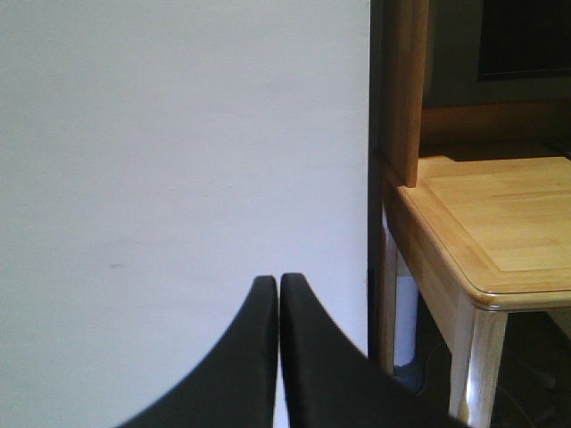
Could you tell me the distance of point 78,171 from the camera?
0.744 meters

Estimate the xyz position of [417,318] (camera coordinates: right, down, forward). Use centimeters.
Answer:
(34.0, 30.0, 107.0)

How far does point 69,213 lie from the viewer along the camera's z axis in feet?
2.542

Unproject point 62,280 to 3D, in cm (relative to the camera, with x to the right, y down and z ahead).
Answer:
(-39.5, 16.1, 82.8)

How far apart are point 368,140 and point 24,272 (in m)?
0.661

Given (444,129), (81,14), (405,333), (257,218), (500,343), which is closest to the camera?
(500,343)

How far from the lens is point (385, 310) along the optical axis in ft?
3.051

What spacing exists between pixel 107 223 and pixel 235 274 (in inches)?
9.74

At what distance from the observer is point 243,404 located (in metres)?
0.063

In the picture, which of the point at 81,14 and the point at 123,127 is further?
the point at 123,127

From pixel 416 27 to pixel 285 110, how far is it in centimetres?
23.1

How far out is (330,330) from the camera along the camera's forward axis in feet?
0.290

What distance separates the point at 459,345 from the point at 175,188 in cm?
49.2

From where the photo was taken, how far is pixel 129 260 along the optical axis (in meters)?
0.815

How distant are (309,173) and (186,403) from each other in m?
0.693

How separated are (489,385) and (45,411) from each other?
0.900m

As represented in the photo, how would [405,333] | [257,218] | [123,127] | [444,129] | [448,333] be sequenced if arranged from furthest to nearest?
[405,333]
[444,129]
[257,218]
[123,127]
[448,333]

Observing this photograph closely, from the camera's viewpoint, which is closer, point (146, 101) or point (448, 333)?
point (448, 333)

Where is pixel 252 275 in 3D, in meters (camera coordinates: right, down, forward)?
(-0.043, 0.154, 0.831)

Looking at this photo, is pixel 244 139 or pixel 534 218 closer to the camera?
pixel 534 218

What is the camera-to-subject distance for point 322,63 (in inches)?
26.70

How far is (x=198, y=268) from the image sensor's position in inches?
32.45

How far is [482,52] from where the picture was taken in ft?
2.399
